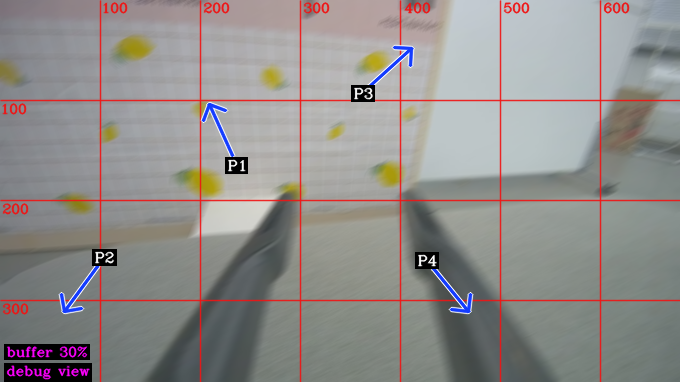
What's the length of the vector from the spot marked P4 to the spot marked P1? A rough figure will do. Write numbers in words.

thirty inches

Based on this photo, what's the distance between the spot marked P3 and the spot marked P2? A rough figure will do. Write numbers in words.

thirty-four inches

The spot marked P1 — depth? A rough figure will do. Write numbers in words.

twenty-seven inches

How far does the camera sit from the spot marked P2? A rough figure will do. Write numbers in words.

nine inches

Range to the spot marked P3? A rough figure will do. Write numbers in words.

twenty-nine inches

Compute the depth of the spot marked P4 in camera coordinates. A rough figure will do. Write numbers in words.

three inches

